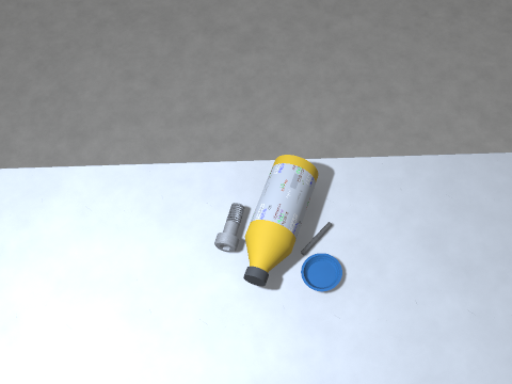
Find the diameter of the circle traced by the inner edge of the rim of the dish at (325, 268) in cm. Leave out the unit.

5

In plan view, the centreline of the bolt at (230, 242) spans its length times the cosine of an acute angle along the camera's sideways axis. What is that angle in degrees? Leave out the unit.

75

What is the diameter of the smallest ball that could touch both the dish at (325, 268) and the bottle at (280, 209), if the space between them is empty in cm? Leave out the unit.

2

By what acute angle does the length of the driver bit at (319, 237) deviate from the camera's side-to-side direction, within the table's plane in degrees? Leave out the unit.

47

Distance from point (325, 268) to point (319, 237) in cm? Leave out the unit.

5

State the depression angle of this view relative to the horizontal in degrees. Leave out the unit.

59

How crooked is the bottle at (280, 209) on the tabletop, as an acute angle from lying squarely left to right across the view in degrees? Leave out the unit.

71

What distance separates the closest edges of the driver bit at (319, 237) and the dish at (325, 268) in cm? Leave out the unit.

1

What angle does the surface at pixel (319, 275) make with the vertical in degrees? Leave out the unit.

90

